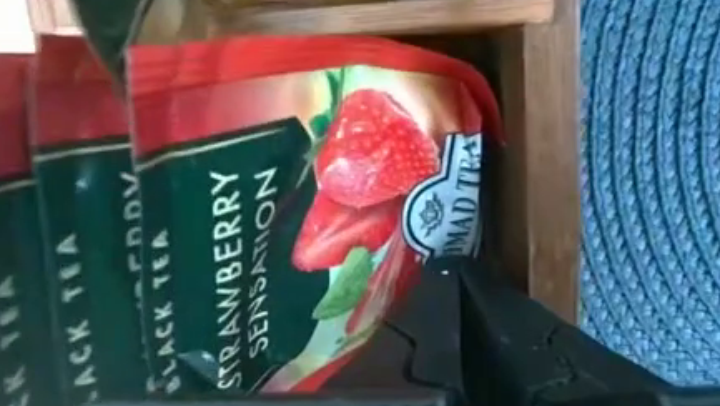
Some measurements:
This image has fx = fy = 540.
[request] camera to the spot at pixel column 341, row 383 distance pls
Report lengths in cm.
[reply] Somewhere near 6 cm.
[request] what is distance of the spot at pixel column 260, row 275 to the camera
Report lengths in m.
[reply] Maybe 0.09 m.
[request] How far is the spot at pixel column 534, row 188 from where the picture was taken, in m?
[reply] The spot at pixel column 534, row 188 sits about 0.09 m away.
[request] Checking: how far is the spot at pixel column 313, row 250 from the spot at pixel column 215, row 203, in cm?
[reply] Roughly 2 cm.
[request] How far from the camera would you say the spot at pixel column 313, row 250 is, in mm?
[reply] Its depth is about 88 mm.
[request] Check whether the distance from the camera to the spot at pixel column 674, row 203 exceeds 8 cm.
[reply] yes
